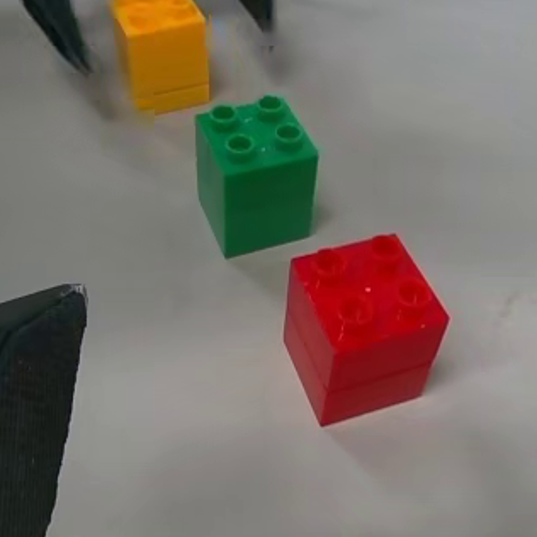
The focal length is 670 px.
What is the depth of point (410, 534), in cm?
15.5
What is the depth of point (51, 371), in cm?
8.6
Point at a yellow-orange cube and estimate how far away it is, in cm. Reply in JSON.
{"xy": [162, 43], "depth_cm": 24.3}
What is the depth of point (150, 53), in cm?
24.4
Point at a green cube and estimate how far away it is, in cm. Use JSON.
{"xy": [257, 177], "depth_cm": 19.5}
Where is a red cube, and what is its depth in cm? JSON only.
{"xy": [366, 325], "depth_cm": 15.5}
